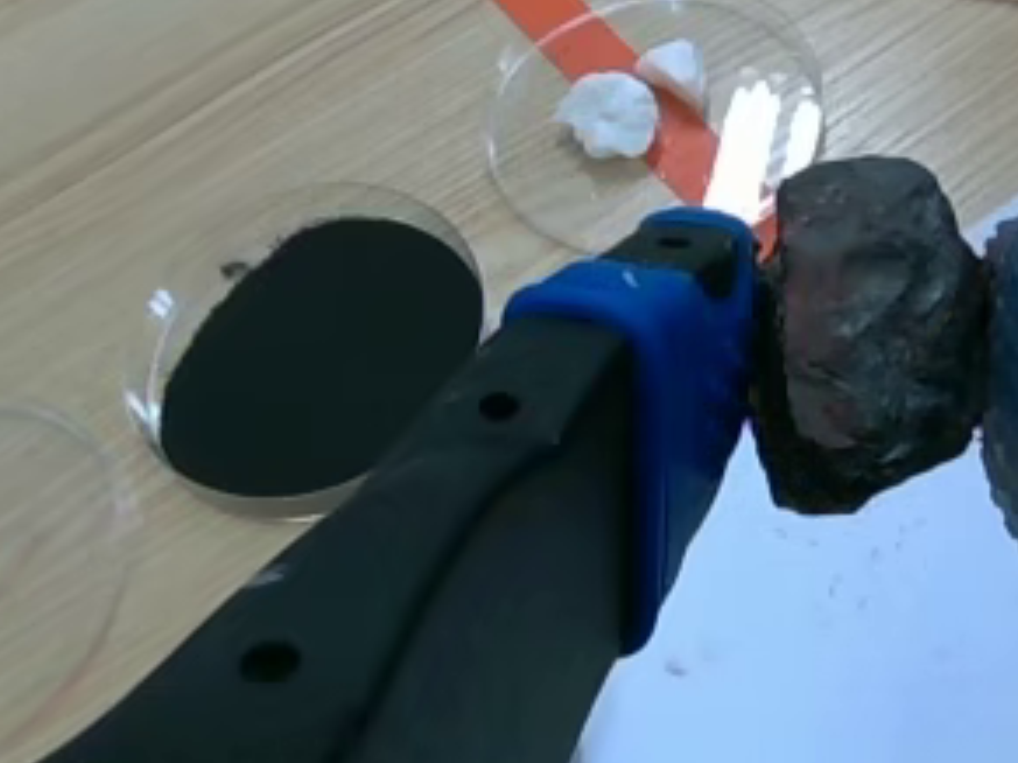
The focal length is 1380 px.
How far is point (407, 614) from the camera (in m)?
0.079
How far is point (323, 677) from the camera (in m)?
0.074
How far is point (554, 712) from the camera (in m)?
0.105
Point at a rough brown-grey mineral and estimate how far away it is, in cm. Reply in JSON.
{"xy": [879, 295], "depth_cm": 12.8}
